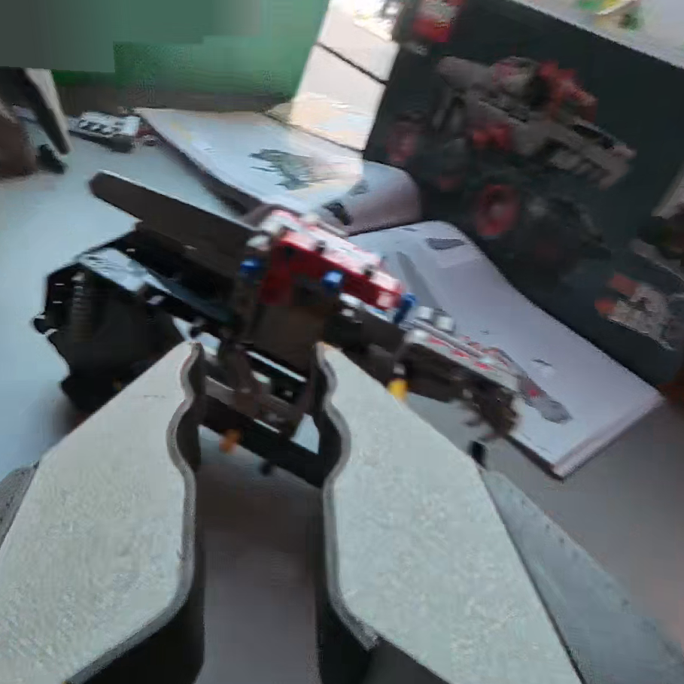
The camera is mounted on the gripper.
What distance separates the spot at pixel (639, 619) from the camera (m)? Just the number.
0.074

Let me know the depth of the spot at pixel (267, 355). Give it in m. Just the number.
0.200

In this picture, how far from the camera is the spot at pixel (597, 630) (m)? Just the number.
0.072

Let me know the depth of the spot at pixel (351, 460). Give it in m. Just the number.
0.097

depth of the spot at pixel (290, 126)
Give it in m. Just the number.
0.549

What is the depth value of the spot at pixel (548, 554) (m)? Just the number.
0.082

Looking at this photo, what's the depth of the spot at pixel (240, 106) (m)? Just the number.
0.548

